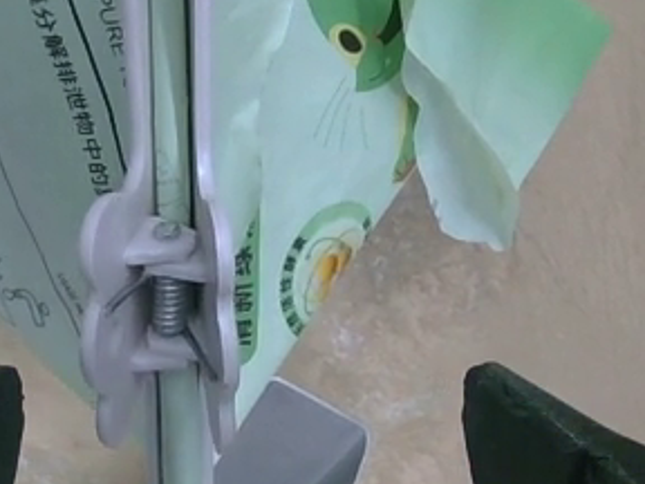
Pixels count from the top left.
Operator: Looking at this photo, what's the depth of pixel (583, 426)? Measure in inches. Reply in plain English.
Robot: I'd estimate 4.5 inches.
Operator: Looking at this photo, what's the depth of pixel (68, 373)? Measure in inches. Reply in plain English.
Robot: I'd estimate 8.6 inches.
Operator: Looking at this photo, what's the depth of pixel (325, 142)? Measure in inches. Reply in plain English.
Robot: I'd estimate 8.7 inches.
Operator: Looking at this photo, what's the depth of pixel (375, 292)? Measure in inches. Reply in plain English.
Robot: I'd estimate 14.6 inches.
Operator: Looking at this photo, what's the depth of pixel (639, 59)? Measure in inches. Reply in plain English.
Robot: I'd estimate 16.2 inches.
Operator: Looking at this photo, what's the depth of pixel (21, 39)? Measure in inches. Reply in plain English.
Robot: I'd estimate 6.7 inches.
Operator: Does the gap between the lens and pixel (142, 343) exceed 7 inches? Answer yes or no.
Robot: no
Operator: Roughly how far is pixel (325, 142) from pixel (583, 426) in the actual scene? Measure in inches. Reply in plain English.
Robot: About 4.8 inches.
